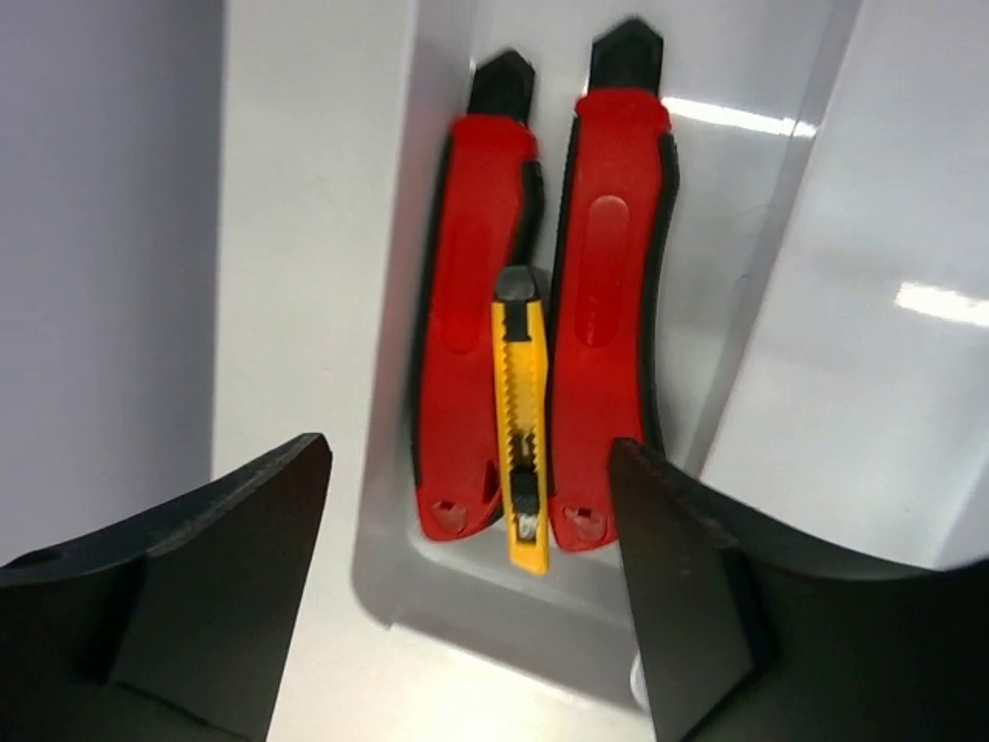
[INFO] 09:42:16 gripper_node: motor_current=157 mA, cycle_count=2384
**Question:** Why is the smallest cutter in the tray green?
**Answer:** The smallest cutter is actually yellow, not green.

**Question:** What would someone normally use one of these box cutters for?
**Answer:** It is normally used for slicing open boxes or cutting materials like cardboard and paper.

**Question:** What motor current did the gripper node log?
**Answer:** The gripper node logged a motor current of 157 mA.

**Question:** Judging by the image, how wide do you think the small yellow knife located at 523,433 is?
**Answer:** 15 mm

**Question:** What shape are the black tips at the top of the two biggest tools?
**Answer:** Pointed, like a little roof

